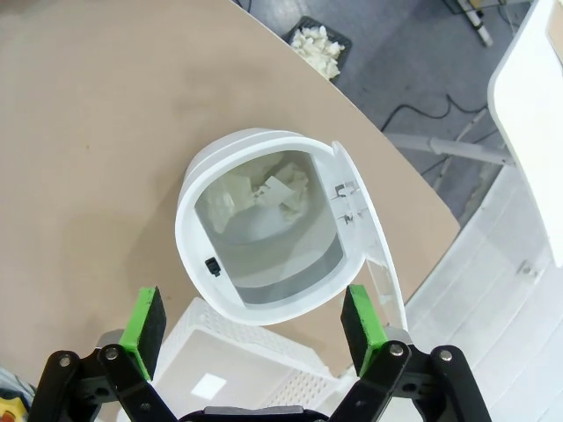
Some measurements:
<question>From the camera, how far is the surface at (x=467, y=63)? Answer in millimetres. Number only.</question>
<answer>1317</answer>
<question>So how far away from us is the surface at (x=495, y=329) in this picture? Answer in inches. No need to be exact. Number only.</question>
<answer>43</answer>
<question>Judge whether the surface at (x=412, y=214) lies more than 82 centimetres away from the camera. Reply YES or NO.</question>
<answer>NO</answer>
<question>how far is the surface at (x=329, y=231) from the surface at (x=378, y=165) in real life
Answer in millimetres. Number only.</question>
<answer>131</answer>
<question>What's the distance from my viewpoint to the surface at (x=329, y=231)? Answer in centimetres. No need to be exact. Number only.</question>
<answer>29</answer>
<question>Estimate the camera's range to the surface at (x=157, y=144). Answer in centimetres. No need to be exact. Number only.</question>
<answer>30</answer>
